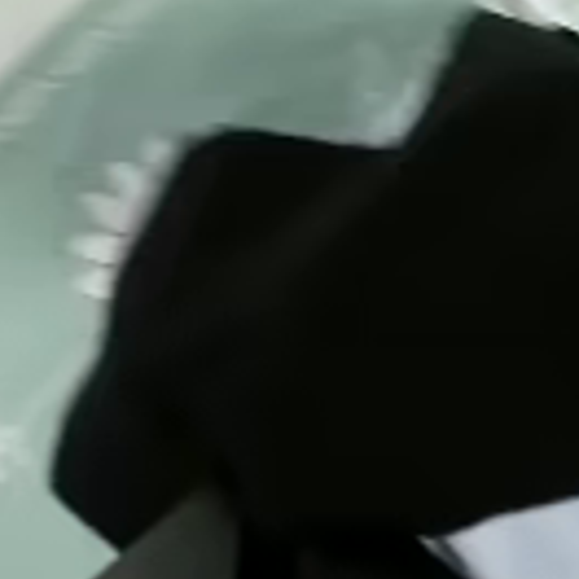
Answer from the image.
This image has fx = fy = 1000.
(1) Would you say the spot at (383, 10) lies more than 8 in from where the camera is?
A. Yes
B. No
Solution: A.
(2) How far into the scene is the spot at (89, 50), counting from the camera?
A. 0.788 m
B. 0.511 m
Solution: B.
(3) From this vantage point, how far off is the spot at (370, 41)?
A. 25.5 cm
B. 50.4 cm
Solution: B.
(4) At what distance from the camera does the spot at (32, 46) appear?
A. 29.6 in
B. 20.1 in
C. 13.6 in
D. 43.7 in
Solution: B.
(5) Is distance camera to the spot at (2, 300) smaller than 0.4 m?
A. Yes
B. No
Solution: B.
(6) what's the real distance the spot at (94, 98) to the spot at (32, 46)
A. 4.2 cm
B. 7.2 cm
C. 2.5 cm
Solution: A.
